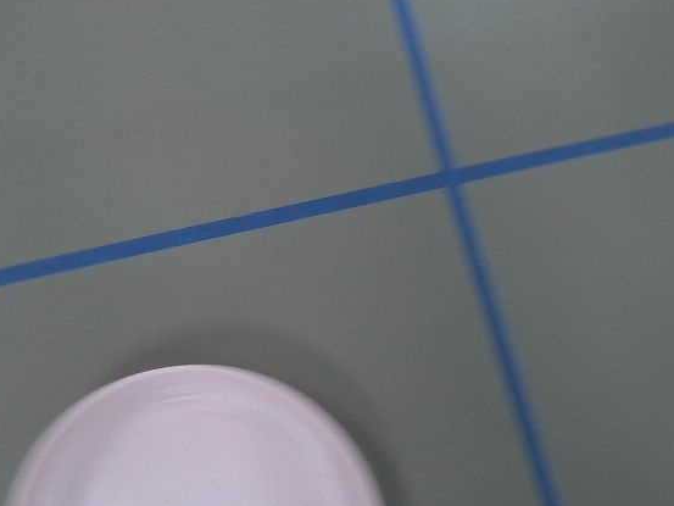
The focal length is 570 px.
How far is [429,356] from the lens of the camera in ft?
1.14

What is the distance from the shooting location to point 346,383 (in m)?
0.34

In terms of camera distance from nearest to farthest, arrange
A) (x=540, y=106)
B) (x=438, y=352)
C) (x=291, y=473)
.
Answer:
(x=291, y=473) → (x=438, y=352) → (x=540, y=106)

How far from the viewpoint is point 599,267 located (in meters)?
0.36

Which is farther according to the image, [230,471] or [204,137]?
[204,137]

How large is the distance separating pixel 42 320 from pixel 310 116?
0.660ft

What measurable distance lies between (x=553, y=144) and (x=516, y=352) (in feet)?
0.45

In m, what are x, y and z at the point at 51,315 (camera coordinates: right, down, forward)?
(-0.167, 0.036, 0.330)

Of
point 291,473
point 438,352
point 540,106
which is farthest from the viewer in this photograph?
point 540,106

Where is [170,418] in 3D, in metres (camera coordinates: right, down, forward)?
(-0.096, 0.095, 0.322)

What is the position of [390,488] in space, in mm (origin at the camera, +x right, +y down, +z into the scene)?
(32, 142, 337)

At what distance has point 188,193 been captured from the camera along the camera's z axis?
0.34 metres

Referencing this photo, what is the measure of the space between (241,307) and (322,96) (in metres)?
0.14

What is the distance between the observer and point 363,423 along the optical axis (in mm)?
339

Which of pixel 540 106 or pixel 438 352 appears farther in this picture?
pixel 540 106

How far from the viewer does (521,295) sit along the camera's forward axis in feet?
1.17

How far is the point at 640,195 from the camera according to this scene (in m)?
0.37

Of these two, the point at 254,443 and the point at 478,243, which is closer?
the point at 254,443

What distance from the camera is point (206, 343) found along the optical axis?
33.6 centimetres

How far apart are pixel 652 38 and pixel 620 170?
0.314ft

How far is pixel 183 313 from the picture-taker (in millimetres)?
337

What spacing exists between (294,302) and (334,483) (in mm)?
107

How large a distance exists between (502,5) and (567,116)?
8.5 centimetres
